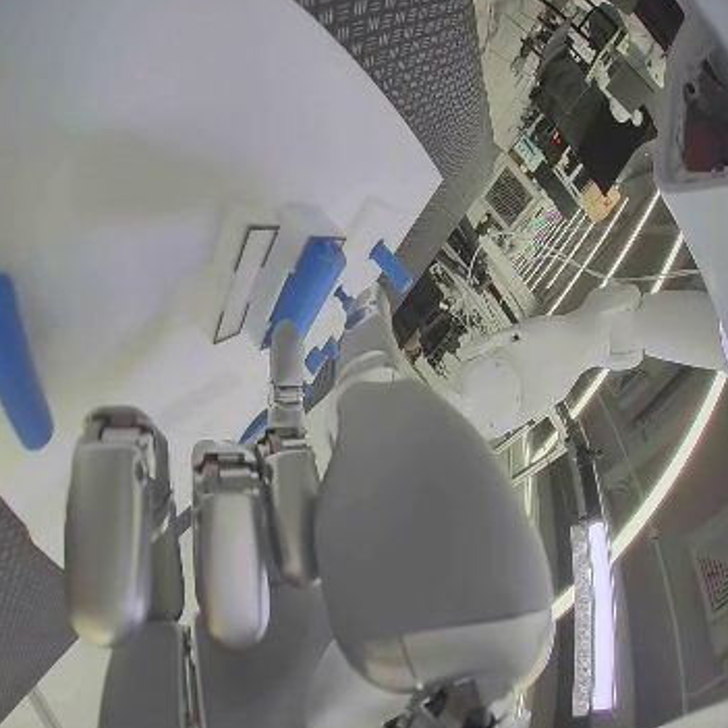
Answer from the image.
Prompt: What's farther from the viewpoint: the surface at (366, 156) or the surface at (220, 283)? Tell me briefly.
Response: The surface at (366, 156) is deeper.

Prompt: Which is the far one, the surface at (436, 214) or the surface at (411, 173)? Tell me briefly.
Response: The surface at (436, 214) sits farther back.

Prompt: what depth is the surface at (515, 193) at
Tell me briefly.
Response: Looks like 232.6 centimetres.

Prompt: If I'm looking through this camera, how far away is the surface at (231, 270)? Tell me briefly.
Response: 10.5 centimetres from the camera.

